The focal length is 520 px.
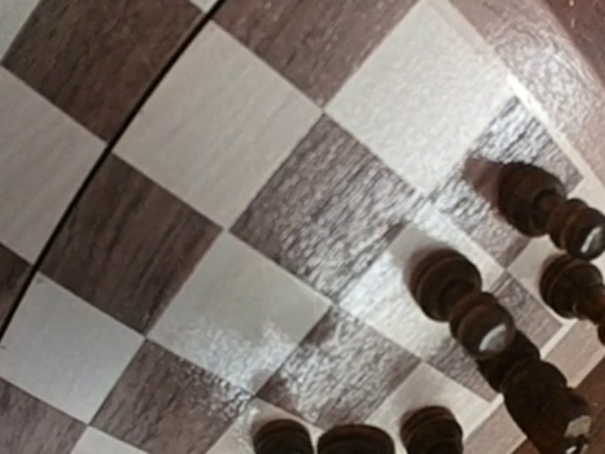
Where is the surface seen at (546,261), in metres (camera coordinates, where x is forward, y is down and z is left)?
(0.121, 0.008, -0.062)

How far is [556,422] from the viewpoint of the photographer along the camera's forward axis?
3.82 inches

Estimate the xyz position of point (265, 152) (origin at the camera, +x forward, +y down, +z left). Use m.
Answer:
(0.101, -0.014, 0.007)

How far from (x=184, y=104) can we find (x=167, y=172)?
0.014m

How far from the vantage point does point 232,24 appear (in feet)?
0.300

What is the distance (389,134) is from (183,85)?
0.042m

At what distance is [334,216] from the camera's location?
10.8cm

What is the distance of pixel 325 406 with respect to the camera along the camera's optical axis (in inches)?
4.91

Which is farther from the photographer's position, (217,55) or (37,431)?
(37,431)

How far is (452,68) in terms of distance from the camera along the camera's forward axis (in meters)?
0.101

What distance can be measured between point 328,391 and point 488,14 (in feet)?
0.308

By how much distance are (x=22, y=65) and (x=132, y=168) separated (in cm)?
3.0

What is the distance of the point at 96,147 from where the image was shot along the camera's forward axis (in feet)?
0.312

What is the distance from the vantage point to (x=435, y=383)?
0.128 meters

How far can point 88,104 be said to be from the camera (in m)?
0.092

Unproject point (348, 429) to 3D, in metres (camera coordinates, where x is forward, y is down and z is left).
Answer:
(0.094, 0.039, -0.009)

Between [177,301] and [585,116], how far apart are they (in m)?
0.103

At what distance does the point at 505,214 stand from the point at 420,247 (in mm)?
21

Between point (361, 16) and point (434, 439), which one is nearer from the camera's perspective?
point (361, 16)

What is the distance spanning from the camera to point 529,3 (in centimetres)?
9.8
